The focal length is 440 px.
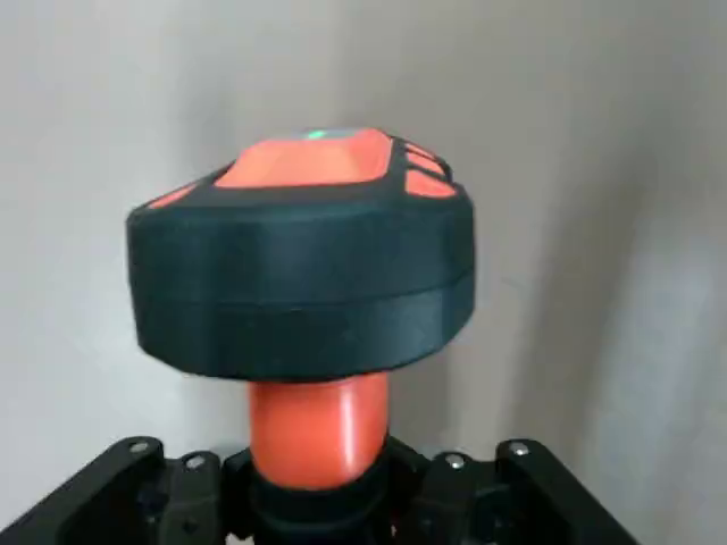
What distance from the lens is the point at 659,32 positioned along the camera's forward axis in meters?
0.215

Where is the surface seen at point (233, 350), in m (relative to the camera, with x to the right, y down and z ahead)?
(-0.021, 0.011, 0.071)

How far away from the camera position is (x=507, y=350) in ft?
0.790

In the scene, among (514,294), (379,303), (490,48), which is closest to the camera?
(379,303)

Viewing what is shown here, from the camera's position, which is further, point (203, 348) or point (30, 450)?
point (30, 450)

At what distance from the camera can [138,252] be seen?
7.4 centimetres

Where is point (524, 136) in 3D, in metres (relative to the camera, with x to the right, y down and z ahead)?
(0.080, -0.071, 0.220)

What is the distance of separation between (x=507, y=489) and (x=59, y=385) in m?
0.233

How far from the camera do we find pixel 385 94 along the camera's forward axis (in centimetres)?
21.3

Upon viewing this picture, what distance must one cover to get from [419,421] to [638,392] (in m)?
0.127

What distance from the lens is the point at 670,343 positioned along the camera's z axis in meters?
0.245

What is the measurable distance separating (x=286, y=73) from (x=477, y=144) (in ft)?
0.325

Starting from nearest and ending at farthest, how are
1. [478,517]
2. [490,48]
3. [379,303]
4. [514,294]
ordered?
[379,303] → [478,517] → [490,48] → [514,294]

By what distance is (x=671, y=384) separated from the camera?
0.819 ft

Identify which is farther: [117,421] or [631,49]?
[117,421]

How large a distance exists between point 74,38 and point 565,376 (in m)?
0.299

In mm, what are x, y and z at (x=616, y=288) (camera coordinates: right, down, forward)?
(136, 6, 237)

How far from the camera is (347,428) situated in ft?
0.315

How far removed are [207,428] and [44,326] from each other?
0.323ft

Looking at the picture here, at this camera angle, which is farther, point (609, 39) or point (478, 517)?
point (609, 39)

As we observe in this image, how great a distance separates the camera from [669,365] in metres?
0.247

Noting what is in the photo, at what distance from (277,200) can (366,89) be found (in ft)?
0.535

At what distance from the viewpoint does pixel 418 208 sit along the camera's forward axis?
72mm
